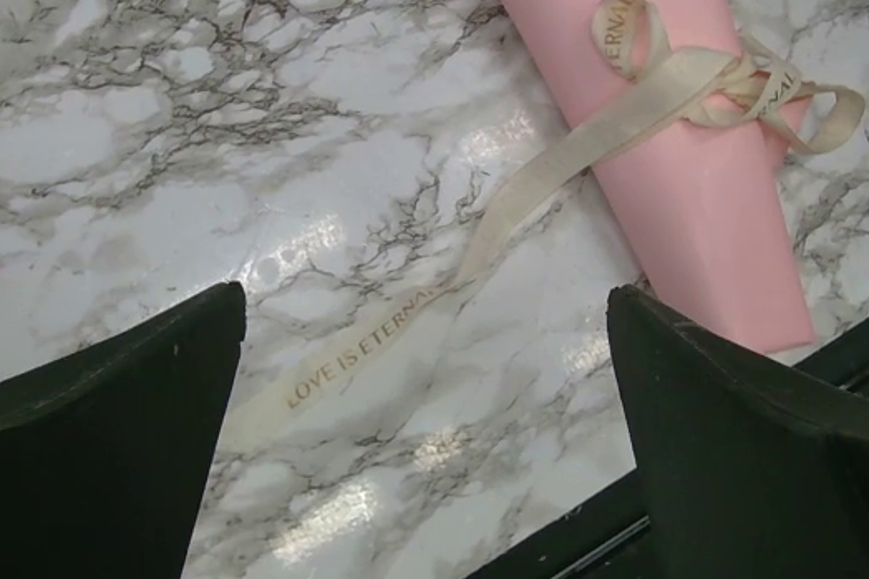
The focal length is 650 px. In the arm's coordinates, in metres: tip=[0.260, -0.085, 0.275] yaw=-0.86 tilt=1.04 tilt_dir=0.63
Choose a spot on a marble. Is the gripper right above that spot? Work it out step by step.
Marble: at (264, 82)
Where the gripper would land: (383, 310)
Gap right in the image ~ -0.077 m
Gap up in the image ~ 0.142 m
Image right, in the arm's axes = (cos(yaw), sin(yaw)) = (cos(-0.86), sin(-0.86)) = (0.652, -0.758)
Image up, in the arm's axes = (-sin(yaw), cos(yaw)) = (0.758, 0.652)
Move = gap right * image right + gap up * image up = -0.077 * (0.652, -0.758) + 0.142 * (0.758, 0.652) = (0.057, 0.151) m
New position = tip + move = (0.260, -0.085) + (0.057, 0.151) = (0.317, 0.066) m
Length of the move = sqrt(0.057**2 + 0.151**2) = 0.161 m
Lined up (within 0.02 m)? 0.161 >= 0.02, so no
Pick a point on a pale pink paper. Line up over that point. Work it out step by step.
Pale pink paper: at (690, 194)
Where the gripper would land: (383, 310)
Gap right in the image ~ 0.174 m
Gap up in the image ~ 0.065 m
Image right, in the arm's axes = (cos(yaw), sin(yaw)) = (cos(-0.86), sin(-0.86)) = (0.652, -0.758)
Image up, in the arm's axes = (-sin(yaw), cos(yaw)) = (0.758, 0.652)
Move = gap right * image right + gap up * image up = 0.174 * (0.652, -0.758) + 0.065 * (0.758, 0.652) = (0.163, -0.090) m
New position = tip + move = (0.260, -0.085) + (0.163, -0.090) = (0.423, -0.175) m
Length of the move = sqrt(0.163**2 + (-0.090)**2) = 0.186 m
Already lined up (within 0.02 m)? 0.186 >= 0.02, so no
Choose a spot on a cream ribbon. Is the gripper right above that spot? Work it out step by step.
Cream ribbon: at (675, 82)
Where the gripper would land: (383, 310)
Gap right in the image ~ 0.154 m
Gap up in the image ~ 0.122 m
Image right, in the arm's axes = (cos(yaw), sin(yaw)) = (cos(-0.86), sin(-0.86)) = (0.652, -0.758)
Image up, in the arm's axes = (-sin(yaw), cos(yaw)) = (0.758, 0.652)
Move = gap right * image right + gap up * image up = 0.154 * (0.652, -0.758) + 0.122 * (0.758, 0.652) = (0.193, -0.037) m
New position = tip + move = (0.260, -0.085) + (0.193, -0.037) = (0.453, -0.122) m
Length of the move = sqrt(0.193**2 + (-0.037)**2) = 0.197 m
Lined up (within 0.02 m)? 0.197 >= 0.02, so no
